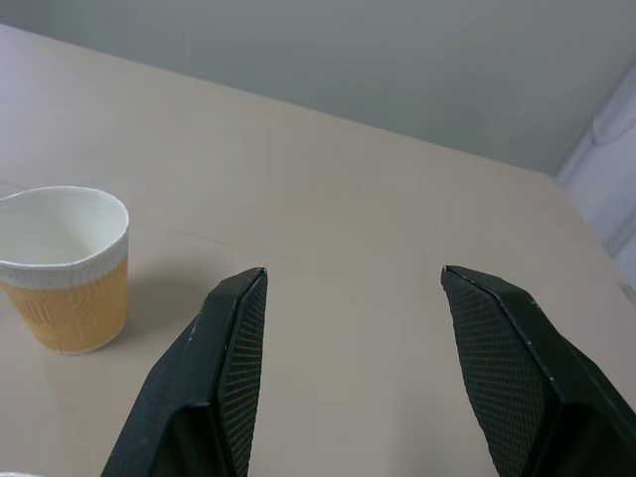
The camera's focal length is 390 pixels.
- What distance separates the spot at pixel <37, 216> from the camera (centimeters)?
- 23.7 cm
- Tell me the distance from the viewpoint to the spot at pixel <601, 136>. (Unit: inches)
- 27.6 in
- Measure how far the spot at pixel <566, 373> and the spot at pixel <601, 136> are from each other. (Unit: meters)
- 0.829 m
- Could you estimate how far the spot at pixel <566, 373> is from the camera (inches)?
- 2.4 in
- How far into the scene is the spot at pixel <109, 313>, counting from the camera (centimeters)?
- 24.5 cm
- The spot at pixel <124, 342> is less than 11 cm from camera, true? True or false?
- false
